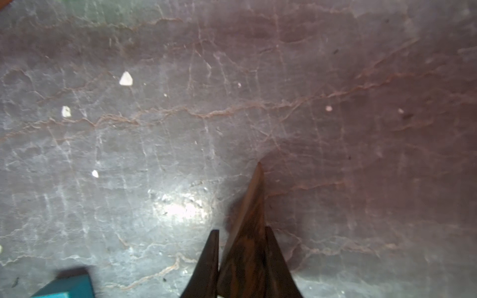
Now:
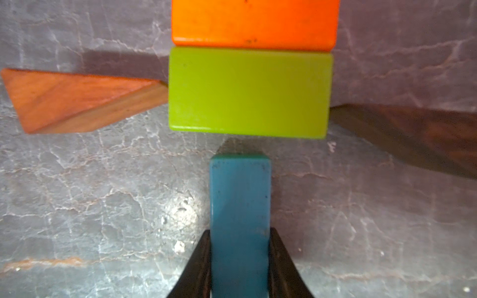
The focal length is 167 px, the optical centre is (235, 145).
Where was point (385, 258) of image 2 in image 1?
[243, 89]
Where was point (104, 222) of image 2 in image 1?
[5, 99]
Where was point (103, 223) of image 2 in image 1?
[4, 101]
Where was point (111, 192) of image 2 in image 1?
[7, 71]
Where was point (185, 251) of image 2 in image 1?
[71, 115]
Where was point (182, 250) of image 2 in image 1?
[68, 114]
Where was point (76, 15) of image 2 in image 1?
out of view
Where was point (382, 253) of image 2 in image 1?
[240, 84]
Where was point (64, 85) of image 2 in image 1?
out of view
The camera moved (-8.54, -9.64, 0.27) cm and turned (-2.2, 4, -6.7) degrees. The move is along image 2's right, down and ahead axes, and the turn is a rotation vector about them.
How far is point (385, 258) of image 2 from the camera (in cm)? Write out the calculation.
Match in image 1: (243, 89)
Lens distortion: small, but non-square pixels can throw off triangulation
Depth by eye ≈ 9.7 cm
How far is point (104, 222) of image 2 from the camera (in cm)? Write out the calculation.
Match in image 1: (5, 99)
Lens distortion: small, but non-square pixels can throw off triangulation
Depth by eye ≈ 10.1 cm
